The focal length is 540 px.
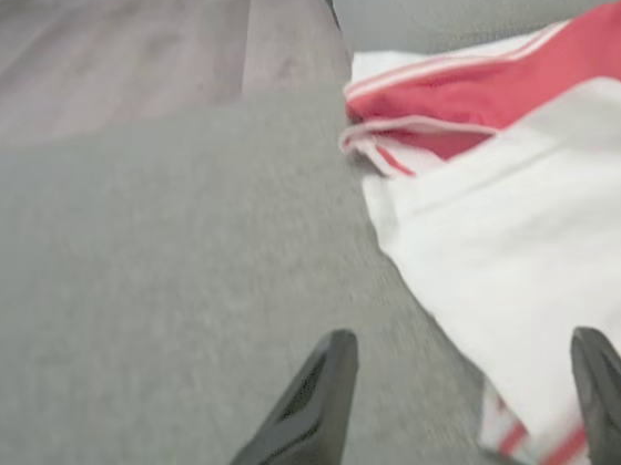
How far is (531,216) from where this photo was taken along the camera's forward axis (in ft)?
0.520

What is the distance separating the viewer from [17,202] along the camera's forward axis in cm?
27.8

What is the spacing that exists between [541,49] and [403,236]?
0.159 meters

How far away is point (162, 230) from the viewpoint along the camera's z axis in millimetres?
222

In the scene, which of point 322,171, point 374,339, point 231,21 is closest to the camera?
point 374,339

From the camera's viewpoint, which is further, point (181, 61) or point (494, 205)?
point (181, 61)

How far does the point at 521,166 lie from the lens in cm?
17.9

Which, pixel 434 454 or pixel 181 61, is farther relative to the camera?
pixel 181 61

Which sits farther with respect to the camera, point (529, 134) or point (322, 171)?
point (322, 171)

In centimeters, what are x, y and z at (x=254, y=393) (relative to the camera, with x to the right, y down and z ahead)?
(-1.4, 4.2, 14.5)

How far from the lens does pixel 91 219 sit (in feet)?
0.801

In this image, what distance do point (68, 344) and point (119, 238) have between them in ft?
0.176

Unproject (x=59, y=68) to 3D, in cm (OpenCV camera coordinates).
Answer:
(-69.5, -46.3, 184.0)

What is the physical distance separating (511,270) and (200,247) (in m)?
0.110

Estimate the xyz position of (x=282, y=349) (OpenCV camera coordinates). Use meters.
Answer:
(-0.008, 0.032, 0.155)

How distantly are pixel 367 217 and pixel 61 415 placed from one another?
0.107 metres

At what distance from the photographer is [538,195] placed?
0.164 metres

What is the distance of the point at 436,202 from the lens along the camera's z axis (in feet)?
0.596

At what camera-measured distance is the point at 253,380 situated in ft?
0.487

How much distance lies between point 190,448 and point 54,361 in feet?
0.199

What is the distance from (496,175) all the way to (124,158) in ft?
0.607

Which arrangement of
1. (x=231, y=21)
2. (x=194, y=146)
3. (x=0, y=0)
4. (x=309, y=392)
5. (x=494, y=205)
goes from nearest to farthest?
(x=309, y=392) < (x=494, y=205) < (x=194, y=146) < (x=231, y=21) < (x=0, y=0)

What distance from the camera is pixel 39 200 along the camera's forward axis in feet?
0.899
